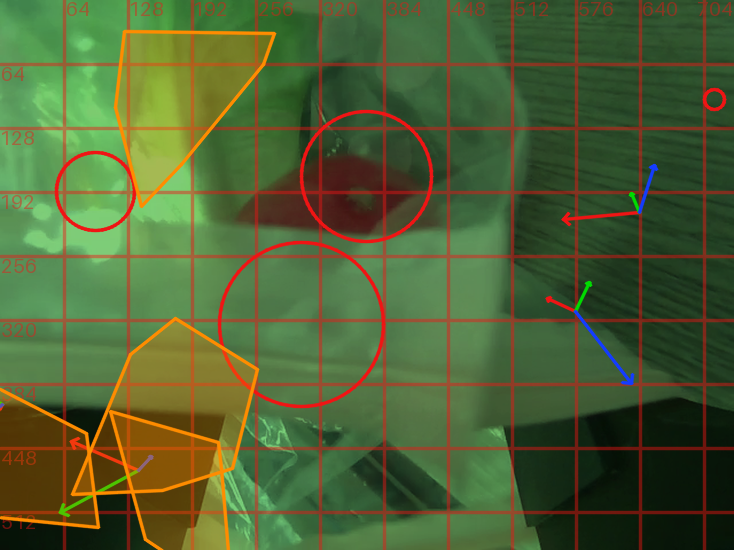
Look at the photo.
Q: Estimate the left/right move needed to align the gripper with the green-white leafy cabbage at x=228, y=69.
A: Left: 1.9 inches.
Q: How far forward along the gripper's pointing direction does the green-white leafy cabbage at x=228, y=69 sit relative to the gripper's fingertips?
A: 3.2 inches.
